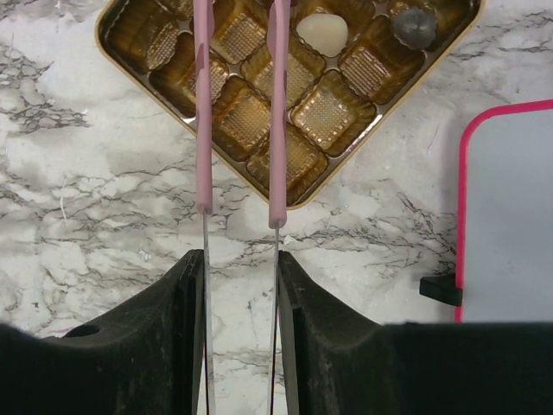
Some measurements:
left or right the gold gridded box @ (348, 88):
right
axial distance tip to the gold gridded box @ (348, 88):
5.4 inches
